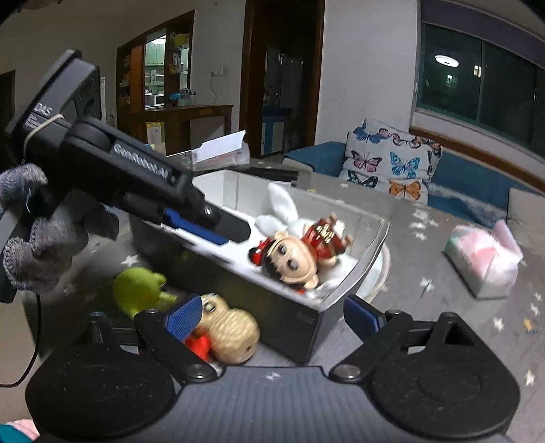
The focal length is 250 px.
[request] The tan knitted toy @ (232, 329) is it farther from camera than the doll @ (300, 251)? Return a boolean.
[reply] False
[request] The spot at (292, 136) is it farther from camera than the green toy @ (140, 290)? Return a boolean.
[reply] True
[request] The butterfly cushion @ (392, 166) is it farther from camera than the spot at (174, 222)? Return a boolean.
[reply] True
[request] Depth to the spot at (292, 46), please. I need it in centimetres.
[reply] 315.1 centimetres.
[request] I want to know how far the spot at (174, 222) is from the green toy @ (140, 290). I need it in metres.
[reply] 0.074 metres.
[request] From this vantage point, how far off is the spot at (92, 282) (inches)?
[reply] 10.2 inches.
